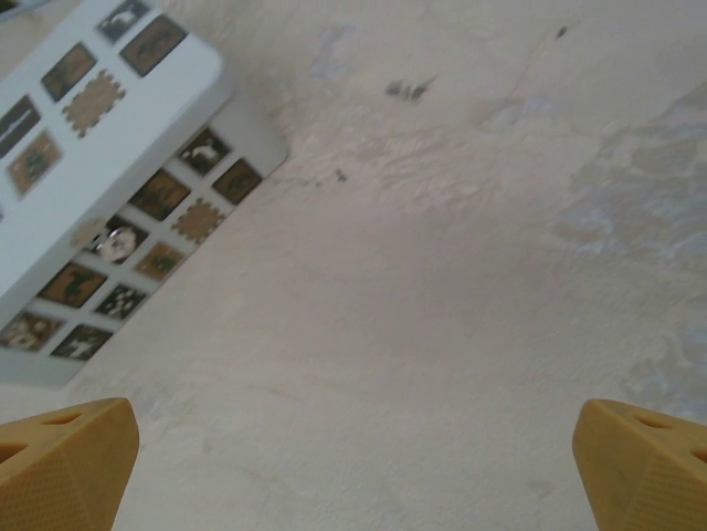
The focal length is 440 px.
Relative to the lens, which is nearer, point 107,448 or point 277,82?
point 107,448

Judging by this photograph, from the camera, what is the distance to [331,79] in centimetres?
32.1

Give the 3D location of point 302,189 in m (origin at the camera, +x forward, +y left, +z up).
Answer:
(0.293, 0.033, 0.049)

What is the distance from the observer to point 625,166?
0.225 meters

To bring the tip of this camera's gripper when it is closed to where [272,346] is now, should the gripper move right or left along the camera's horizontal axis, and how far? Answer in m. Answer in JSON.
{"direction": "left", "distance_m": 0.047}

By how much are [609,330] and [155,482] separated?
260 mm

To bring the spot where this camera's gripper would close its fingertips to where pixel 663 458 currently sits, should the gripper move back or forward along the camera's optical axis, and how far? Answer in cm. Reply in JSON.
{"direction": "back", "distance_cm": 2.5}

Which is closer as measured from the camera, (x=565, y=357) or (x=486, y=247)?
(x=565, y=357)

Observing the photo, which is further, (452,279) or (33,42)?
(33,42)

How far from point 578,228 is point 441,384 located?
0.106 m

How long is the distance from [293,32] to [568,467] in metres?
0.355

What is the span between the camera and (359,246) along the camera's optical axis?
26.3cm

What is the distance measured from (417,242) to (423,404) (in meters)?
0.089

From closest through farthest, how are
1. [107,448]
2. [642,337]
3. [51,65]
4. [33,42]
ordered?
[107,448]
[642,337]
[51,65]
[33,42]

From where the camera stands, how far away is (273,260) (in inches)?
11.05

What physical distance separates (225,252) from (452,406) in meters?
0.176

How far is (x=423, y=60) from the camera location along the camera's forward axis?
298 mm

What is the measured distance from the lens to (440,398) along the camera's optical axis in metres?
0.216

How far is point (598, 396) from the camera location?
0.634 feet

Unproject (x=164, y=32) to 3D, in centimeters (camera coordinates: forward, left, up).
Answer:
(26.5, 11.5, 14.1)

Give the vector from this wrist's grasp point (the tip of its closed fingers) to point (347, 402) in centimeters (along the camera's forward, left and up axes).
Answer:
(13.7, 0.3, -4.0)

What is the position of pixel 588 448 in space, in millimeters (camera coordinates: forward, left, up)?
(90, -49, -39)

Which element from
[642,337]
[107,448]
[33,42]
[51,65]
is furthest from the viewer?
[33,42]

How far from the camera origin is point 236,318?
27.4cm

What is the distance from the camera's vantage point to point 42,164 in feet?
0.847

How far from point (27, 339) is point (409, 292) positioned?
229mm

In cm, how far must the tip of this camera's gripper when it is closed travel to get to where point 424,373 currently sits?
13.6
